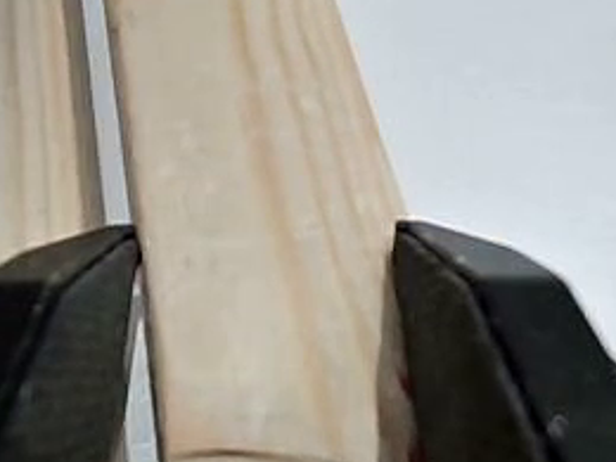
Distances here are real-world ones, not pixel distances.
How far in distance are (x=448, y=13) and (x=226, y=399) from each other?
94mm

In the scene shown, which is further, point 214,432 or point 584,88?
point 584,88

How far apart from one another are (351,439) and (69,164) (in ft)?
0.20

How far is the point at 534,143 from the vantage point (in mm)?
133

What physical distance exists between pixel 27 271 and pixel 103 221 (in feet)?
0.14

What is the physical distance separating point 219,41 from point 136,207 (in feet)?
0.10

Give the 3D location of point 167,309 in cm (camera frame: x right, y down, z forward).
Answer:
(-1.9, 1.0, 9.5)

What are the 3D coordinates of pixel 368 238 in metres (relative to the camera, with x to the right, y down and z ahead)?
(0.008, 0.001, 0.100)

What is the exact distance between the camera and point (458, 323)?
77 mm

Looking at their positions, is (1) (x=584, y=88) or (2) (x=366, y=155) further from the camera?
(1) (x=584, y=88)

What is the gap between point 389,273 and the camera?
0.10 metres

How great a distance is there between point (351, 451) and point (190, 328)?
25mm

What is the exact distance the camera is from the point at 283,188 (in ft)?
0.34

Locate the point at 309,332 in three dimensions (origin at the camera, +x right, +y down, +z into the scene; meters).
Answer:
(0.000, 0.013, 0.094)

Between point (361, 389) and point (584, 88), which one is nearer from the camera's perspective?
point (361, 389)

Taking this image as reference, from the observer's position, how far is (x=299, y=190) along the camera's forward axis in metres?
0.10

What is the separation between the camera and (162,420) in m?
0.09

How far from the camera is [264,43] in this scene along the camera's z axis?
0.11 meters

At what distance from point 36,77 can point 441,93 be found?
2.91 inches

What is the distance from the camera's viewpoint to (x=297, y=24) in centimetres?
11.6

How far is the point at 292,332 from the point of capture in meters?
0.09
